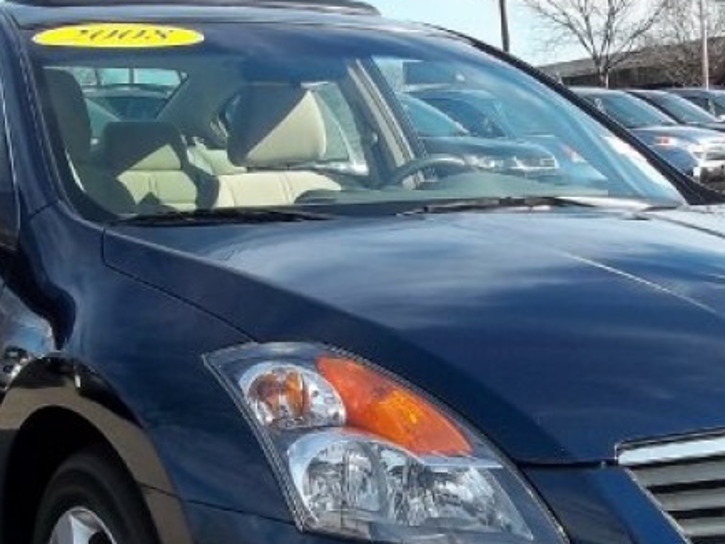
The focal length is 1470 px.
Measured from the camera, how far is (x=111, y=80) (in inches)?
139

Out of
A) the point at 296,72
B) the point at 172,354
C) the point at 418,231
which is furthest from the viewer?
the point at 296,72

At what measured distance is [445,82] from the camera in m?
4.05

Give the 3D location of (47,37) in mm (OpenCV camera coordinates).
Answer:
(-743, -551, 3609)

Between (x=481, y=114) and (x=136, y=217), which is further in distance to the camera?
(x=481, y=114)

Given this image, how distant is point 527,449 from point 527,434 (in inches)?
1.0

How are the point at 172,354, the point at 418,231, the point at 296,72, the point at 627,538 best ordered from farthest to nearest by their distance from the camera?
the point at 296,72
the point at 418,231
the point at 172,354
the point at 627,538

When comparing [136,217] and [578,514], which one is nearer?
[578,514]

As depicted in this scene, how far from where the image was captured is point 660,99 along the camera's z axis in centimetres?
2122

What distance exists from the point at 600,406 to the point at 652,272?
561 millimetres

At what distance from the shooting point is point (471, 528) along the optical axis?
6.99 ft

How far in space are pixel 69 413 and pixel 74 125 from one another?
0.81m

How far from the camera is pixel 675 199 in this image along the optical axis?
3.73m

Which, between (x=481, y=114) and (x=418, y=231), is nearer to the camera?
(x=418, y=231)

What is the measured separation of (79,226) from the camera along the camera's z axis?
9.86 ft

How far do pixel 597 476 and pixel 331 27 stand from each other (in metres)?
2.17

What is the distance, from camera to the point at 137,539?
251cm

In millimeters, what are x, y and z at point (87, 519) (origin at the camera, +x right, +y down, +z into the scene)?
(-514, 465, 2764)

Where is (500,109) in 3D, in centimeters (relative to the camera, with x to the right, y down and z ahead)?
(38, -44, 404)

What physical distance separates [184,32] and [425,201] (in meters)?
0.82

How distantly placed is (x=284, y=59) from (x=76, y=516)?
1444 mm

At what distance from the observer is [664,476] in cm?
217

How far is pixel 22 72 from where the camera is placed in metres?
3.48
